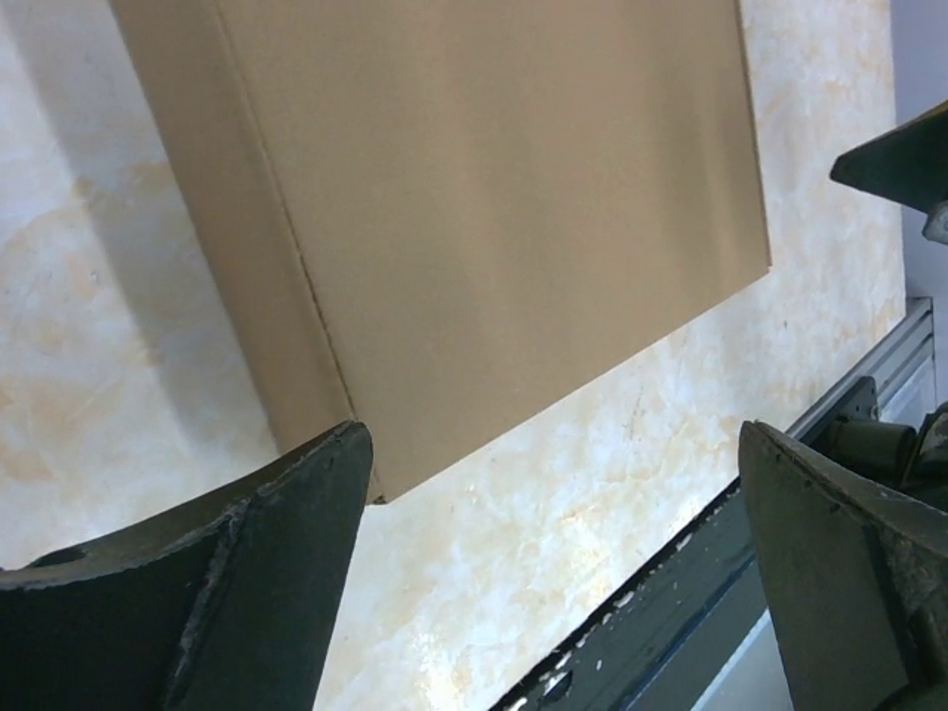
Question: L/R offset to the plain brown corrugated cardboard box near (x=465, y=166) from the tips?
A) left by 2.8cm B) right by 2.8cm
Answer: A)

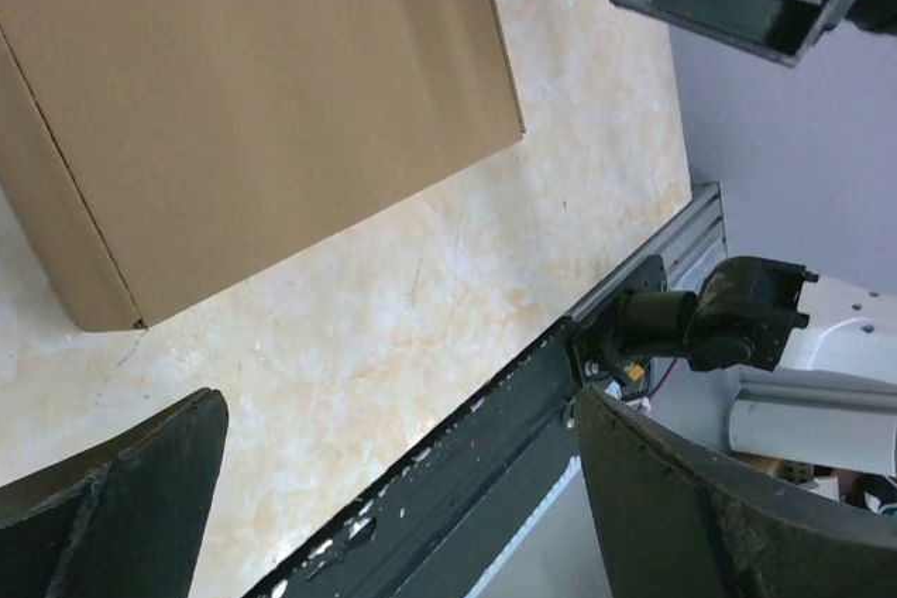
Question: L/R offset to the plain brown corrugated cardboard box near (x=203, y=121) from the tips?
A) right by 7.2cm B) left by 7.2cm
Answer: B)

